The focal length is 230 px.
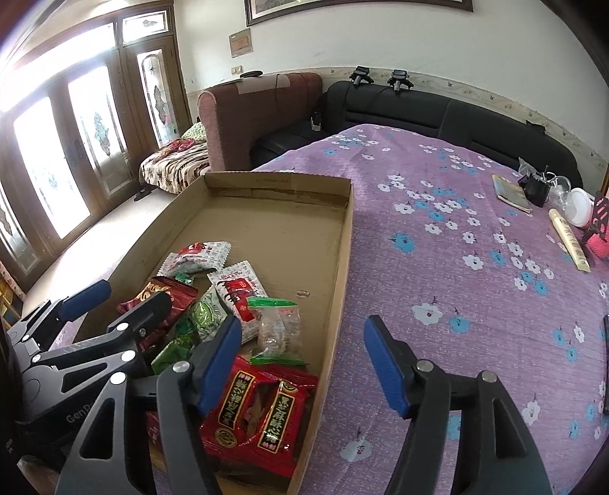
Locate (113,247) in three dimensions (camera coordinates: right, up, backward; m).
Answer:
(-1.656, 0.087, -1.539)

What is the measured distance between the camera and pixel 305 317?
0.179m

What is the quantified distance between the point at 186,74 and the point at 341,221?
339.6cm

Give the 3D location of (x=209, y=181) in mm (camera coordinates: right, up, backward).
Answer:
(-131, 105, -294)

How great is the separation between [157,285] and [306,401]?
13.7cm

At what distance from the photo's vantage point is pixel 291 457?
9.2 centimetres

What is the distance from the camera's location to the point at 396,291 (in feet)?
0.631

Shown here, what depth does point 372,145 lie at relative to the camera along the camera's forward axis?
44.8 centimetres

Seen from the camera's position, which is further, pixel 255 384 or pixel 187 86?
pixel 187 86

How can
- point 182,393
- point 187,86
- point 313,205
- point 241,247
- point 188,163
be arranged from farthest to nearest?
point 187,86, point 188,163, point 313,205, point 241,247, point 182,393

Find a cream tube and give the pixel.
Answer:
(569, 240)

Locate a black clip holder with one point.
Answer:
(534, 190)

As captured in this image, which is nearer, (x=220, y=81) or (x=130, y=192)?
(x=220, y=81)

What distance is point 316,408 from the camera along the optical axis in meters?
0.107

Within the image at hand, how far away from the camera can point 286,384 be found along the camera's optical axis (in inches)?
4.90

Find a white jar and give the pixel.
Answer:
[578,208]

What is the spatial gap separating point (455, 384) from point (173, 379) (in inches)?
3.91

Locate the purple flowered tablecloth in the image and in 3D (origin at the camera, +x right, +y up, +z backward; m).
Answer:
(457, 266), at (0.160, -0.009, -0.205)

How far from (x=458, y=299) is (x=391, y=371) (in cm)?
15.3

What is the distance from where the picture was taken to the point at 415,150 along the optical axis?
433mm

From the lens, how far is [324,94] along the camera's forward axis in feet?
4.456
